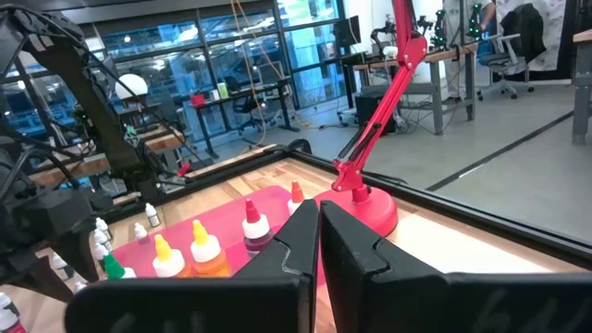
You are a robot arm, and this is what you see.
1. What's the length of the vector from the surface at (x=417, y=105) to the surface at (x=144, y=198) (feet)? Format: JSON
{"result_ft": 11.0}
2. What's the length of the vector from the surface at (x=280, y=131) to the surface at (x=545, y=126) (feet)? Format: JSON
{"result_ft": 9.5}
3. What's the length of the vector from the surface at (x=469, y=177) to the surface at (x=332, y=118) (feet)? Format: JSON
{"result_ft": 7.9}
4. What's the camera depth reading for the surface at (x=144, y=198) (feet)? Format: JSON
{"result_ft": 2.3}
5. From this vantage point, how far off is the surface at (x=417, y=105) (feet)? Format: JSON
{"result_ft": 11.3}
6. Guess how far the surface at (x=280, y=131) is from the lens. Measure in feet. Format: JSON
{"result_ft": 14.0}
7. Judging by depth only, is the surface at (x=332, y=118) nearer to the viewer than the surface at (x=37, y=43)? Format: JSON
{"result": false}
